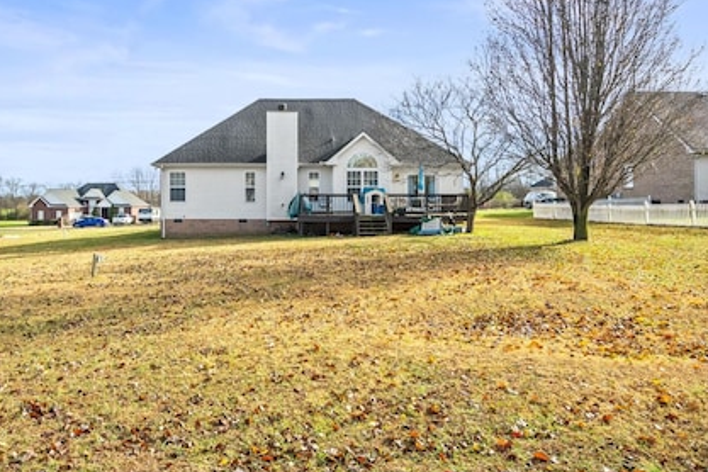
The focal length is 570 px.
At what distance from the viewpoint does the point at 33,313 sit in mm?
9760

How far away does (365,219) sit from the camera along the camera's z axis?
2492 cm

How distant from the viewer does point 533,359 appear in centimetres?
717

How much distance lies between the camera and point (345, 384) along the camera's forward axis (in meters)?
6.28

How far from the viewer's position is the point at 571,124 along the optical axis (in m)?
17.9

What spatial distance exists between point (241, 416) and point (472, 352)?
3.28m

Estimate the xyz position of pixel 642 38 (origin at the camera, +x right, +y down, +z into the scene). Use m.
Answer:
(8.29, -5.79, 17.31)

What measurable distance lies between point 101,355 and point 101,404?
1749 mm

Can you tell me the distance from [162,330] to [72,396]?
8.76 ft

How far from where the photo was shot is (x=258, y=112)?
1146 inches

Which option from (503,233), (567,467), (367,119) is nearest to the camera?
(567,467)

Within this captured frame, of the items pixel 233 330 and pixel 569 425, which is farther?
pixel 233 330

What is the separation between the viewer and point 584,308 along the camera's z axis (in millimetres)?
10039

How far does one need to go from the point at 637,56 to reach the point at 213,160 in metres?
17.7

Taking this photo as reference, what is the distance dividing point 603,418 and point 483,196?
2048cm

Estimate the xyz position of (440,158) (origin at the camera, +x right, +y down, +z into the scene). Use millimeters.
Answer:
(4005, -3705, 27450)

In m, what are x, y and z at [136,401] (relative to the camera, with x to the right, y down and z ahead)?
(-2.25, 1.71, 5.76)

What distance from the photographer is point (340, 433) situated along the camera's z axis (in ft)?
16.9

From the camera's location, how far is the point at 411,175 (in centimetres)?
2749

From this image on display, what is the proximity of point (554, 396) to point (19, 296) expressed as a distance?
1057cm

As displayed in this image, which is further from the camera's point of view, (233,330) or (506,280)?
(506,280)

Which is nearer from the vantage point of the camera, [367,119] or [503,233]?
[503,233]

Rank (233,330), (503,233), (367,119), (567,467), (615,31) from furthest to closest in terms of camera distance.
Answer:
(367,119)
(503,233)
(615,31)
(233,330)
(567,467)
